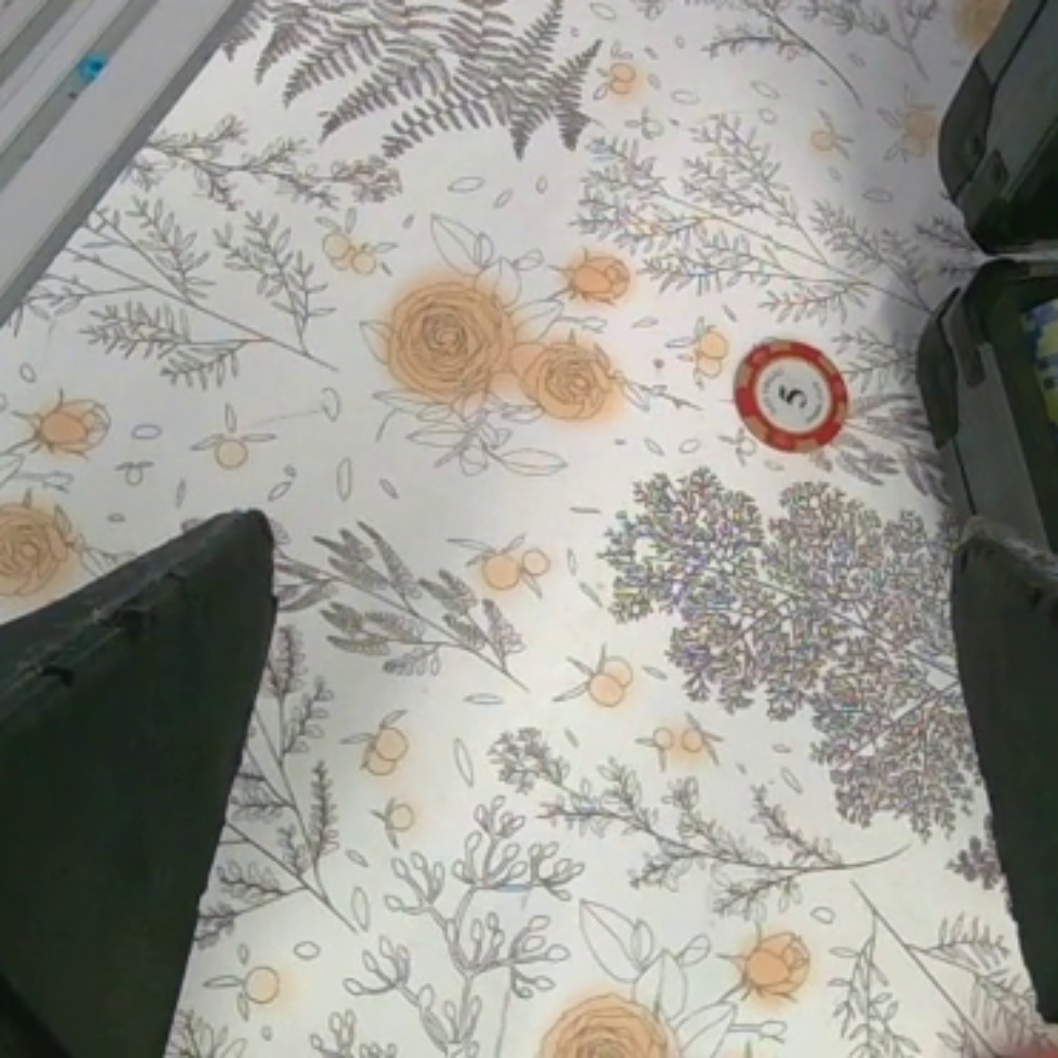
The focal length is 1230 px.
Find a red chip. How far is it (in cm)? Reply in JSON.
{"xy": [788, 380], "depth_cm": 41.7}
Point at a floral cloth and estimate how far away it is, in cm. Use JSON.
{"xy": [537, 166], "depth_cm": 42.8}
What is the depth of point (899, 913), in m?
0.367
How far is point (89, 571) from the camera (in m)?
0.351
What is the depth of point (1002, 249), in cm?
38.5
